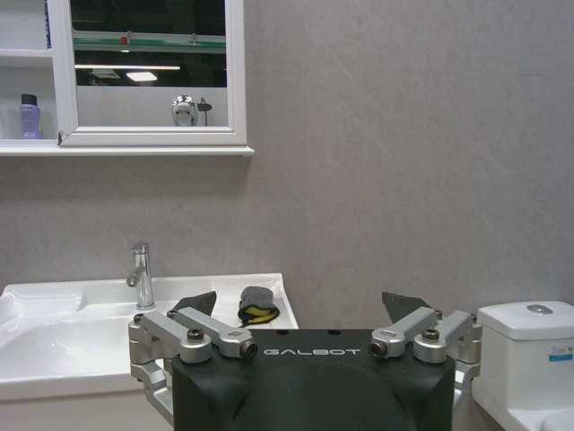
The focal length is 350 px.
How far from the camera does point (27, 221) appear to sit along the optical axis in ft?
3.279

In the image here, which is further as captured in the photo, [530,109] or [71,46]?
[530,109]

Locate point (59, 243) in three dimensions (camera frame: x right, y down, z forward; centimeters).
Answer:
(-65.4, 7.4, 101.9)

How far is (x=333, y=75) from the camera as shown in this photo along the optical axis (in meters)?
1.045

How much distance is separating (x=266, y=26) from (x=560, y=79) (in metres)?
0.958

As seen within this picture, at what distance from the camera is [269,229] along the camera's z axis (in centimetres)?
108.9

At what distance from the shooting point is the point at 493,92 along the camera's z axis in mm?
1102

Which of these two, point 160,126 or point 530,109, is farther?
point 530,109

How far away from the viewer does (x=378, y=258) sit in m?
1.143

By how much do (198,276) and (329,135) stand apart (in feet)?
1.944

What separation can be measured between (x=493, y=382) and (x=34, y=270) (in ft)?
4.801

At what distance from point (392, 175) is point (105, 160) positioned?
868 mm

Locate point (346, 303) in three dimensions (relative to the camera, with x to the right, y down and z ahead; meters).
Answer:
(0.214, 0.283, 1.154)

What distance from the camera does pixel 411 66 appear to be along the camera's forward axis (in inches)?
41.94

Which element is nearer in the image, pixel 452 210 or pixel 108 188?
pixel 108 188

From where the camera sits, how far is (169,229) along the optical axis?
1.052 meters

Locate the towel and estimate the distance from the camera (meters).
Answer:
(255,304), 0.902 meters

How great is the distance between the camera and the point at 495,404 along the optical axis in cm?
109.9
